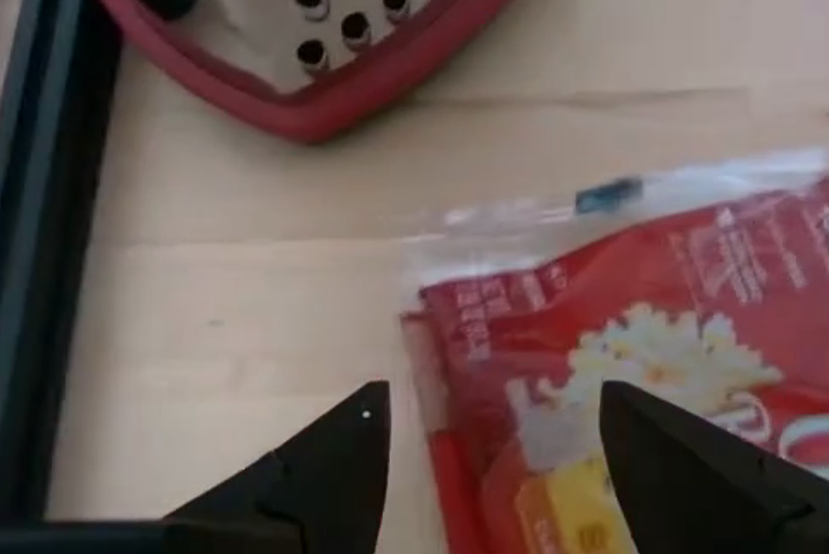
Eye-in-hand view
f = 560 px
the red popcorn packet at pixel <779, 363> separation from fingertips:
7 centimeters
